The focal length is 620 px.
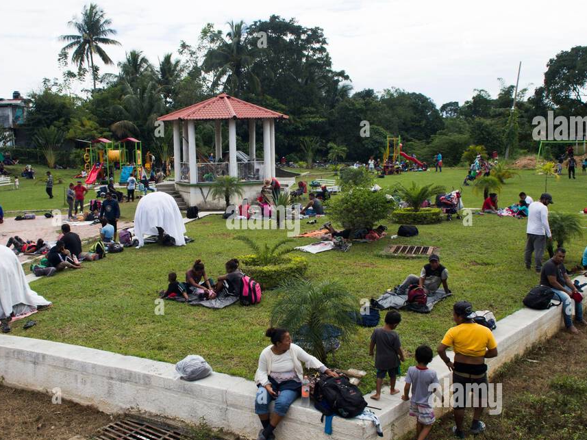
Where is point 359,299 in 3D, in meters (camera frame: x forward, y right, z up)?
(10.28, 1.10, -1.33)

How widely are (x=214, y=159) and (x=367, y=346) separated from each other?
24116 mm

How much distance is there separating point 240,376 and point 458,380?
240cm

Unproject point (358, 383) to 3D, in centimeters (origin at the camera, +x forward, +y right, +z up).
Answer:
(684, 73, -183)

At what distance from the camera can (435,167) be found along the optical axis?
4378 centimetres

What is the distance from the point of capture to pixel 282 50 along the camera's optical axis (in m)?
54.1

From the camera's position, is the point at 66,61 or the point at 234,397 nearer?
the point at 234,397

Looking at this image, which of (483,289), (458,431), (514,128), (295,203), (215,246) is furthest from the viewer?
(514,128)

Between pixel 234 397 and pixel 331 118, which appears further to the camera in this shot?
pixel 331 118

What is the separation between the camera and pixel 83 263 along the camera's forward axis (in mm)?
14247

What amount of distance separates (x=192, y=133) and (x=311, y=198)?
5320 mm

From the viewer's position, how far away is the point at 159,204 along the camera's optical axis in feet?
53.5

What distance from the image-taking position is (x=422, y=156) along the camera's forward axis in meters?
48.4

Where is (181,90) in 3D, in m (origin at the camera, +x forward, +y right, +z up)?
(46.61, -8.49, 9.75)

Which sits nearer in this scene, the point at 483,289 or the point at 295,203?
the point at 483,289

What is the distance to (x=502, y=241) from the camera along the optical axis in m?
15.5

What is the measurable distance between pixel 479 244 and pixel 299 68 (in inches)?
1642

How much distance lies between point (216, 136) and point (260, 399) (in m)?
21.6

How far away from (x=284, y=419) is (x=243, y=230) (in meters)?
13.2

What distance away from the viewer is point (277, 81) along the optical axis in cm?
5324

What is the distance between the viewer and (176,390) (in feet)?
22.7

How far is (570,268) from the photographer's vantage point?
12.8m

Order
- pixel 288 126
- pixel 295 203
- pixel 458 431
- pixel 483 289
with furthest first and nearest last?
pixel 288 126 → pixel 295 203 → pixel 483 289 → pixel 458 431
